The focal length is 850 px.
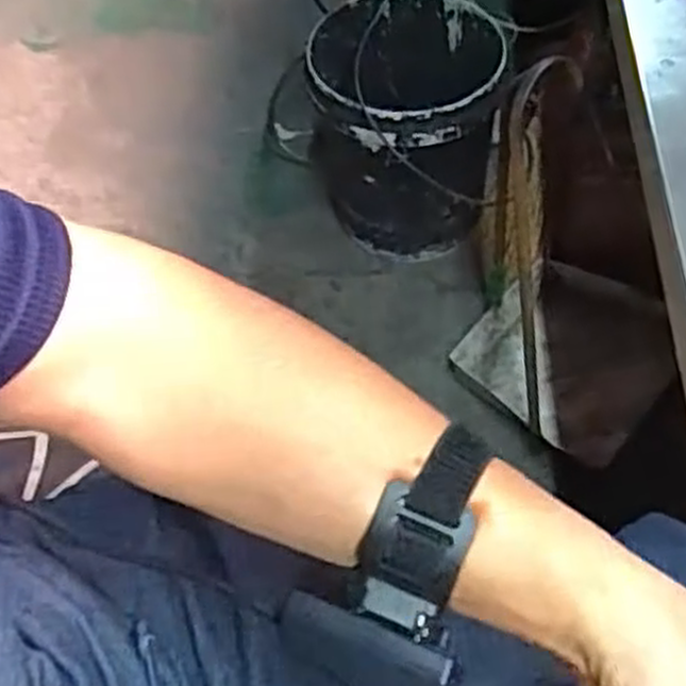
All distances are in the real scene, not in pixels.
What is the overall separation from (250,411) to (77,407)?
0.208 feet

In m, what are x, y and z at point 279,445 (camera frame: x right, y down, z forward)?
(-0.022, 0.035, 0.326)

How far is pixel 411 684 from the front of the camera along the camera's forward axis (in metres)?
0.328

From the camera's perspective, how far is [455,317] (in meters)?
1.437

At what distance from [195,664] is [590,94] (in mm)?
1126

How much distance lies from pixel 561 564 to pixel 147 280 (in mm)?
185

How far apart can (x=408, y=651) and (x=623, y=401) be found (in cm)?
103.2

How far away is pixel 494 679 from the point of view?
0.413 metres

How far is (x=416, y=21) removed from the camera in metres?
1.373

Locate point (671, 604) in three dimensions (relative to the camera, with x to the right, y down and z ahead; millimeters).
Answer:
(114, 88, 303)

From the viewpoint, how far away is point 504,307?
1.388 metres

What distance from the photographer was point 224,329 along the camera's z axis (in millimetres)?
332

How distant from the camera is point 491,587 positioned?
0.322 m

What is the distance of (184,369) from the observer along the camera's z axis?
326mm

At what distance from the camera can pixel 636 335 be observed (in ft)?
4.248

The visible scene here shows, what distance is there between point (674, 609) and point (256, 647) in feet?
0.704

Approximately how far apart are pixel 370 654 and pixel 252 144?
146.3 centimetres

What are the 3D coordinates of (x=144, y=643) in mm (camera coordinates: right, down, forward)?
(-86, 129, 414)
